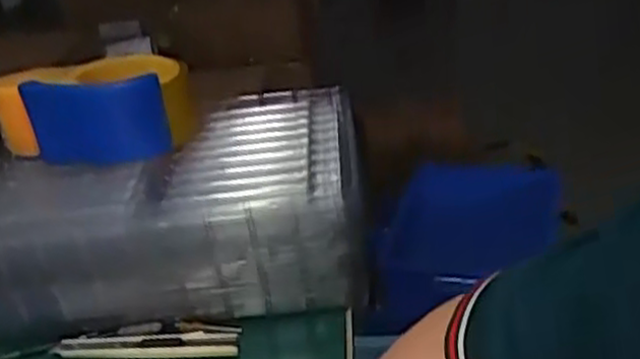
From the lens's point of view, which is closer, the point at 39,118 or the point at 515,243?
the point at 39,118

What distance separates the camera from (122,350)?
0.54 meters

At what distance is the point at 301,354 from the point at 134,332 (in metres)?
0.12

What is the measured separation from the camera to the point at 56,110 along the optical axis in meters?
0.57

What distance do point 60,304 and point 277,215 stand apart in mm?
163

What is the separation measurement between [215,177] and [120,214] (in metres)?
0.07

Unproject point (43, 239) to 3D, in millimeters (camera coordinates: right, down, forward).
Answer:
(-177, 39, 513)

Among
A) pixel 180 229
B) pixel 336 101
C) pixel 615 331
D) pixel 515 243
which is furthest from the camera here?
pixel 515 243

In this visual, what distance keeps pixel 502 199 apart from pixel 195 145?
2.845ft

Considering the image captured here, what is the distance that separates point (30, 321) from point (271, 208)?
0.616 feet

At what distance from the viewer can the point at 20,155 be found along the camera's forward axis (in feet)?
1.96

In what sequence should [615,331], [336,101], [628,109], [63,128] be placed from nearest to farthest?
[615,331]
[63,128]
[336,101]
[628,109]

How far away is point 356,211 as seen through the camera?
1.696 feet

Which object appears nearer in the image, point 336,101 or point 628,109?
point 336,101

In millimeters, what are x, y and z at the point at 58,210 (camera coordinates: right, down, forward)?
(-170, 20, 524)

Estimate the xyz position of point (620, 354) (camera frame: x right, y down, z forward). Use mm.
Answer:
(107, 62, 274)

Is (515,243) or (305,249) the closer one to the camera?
(305,249)

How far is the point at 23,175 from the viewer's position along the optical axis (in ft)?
1.90

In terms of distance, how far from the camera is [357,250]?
1.745 feet

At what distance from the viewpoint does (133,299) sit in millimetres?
544

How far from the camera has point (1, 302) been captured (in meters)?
0.54

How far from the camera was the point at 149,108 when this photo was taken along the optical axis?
55.6 cm

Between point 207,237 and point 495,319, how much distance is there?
0.23 m
